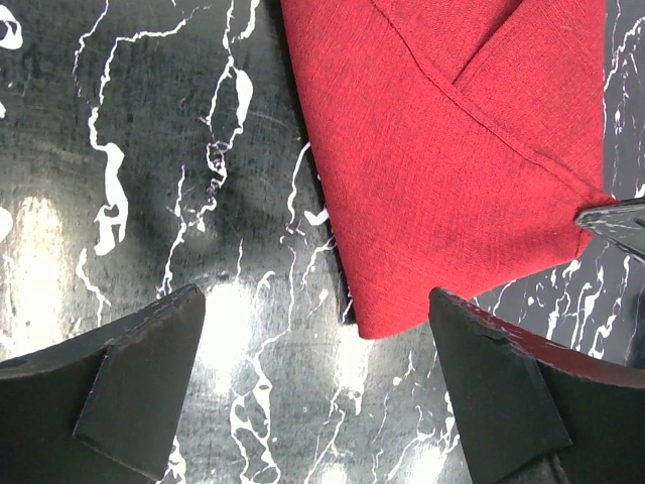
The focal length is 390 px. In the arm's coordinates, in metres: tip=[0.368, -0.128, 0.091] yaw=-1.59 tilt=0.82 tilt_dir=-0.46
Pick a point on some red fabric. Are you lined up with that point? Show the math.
Red fabric: pixel (454, 111)
Where the gripper would land if it went straight down: (259, 260)
Gap right in the picture ≈ 0.122 m
Gap up in the picture ≈ 0.090 m
Picture right, in the arm's axes = (cos(yaw), sin(yaw)) = (cos(-1.59), sin(-1.59)) = (-0.019, -1.000)
Picture up, in the arm's axes = (-sin(yaw), cos(yaw)) = (1.000, -0.019)
Move = gap right × picture right + gap up × picture up = 0.122 × (-0.019, -1.000) + 0.090 × (1.000, -0.019) = (0.088, -0.124) m
Goal = tip + move = (0.368, -0.128) + (0.088, -0.124) = (0.456, -0.252) m
Distance to move = √(0.088² + (-0.124)²) = 0.152 m
Lined up (within 0.02 m)? 0.152 ≥ 0.02, so no
